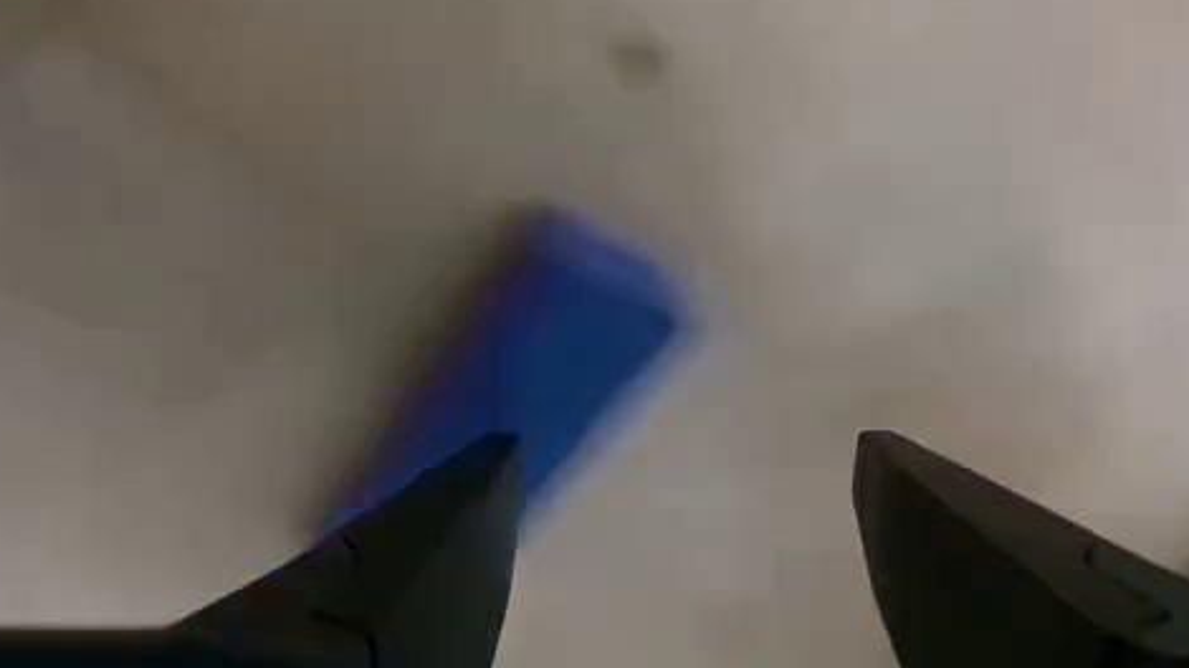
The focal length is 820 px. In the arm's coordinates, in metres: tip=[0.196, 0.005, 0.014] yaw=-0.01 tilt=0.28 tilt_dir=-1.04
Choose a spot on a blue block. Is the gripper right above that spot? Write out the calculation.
Blue block: at (519, 368)
Going straight down, the gripper lands at: (660, 360)
Error right in the picture ≈ -0.022 m
Error up in the picture ≈ 0.001 m
Picture right, in the arm's axes = (cos(yaw), sin(yaw)) = (cos(-0.01), sin(-0.01)) = (1.000, -0.010)
Picture up, in the arm's axes = (-sin(yaw), cos(yaw)) = (0.010, 1.000)
Move = error right · picture right + error up · picture up = -0.022 · (1.000, -0.010) + 0.001 · (0.010, 1.000) = (-0.022, 0.001) m
Target = tip + move = (0.196, 0.005) + (-0.022, 0.001) = (0.174, 0.006) m
Distance to move = √((-0.022)² + 0.001²) = 0.022 m
Lined up (within 0.02 m)? 0.022 ≥ 0.02, so no
